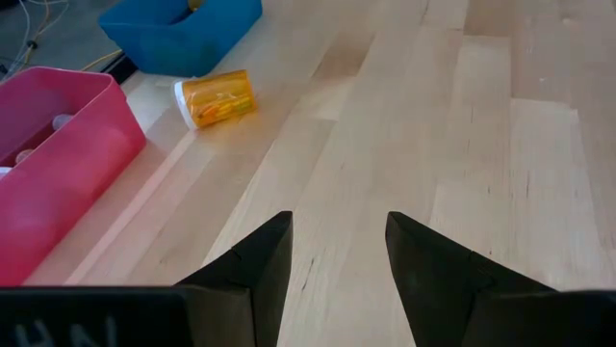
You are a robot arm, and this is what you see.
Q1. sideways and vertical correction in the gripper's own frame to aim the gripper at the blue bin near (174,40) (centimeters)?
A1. 15.8 centimeters left, then 8.1 centimeters up

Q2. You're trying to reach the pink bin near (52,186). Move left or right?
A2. left

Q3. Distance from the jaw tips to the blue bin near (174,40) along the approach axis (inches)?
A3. 10.5 inches

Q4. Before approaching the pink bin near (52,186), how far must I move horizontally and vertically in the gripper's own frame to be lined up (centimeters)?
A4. 20.6 centimeters left, then 3.0 centimeters down

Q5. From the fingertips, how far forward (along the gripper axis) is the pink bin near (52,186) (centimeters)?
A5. 11.9 centimeters

